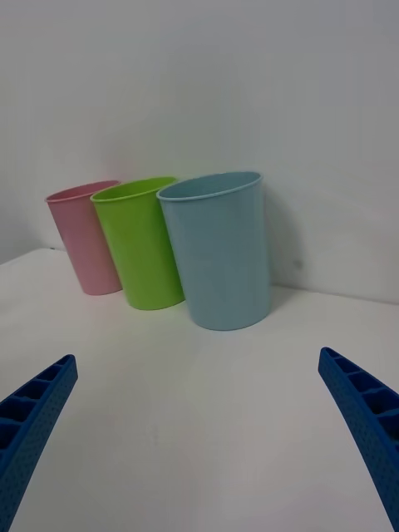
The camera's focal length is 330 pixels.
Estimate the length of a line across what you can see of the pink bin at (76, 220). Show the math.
Real size ≈ 25.1 cm
Edge pixels: (82, 186), (84, 291)
Size in pixels = √((84 - 82)² + (291 - 186)²) = 105 px
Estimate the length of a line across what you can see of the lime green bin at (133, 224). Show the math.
Real size ≈ 26.9 cm
Edge pixels: (132, 181), (156, 309)
Size in pixels = √((156 - 132)² + (309 - 181)²) = 130 px
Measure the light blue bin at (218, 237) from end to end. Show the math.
Real size ≈ 26.7 cm
Edge pixels: (208, 175), (226, 329)
Size in pixels = √((226 - 208)² + (329 - 175)²) = 155 px
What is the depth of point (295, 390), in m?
0.392
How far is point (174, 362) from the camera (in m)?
0.480
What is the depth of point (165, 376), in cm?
45.5
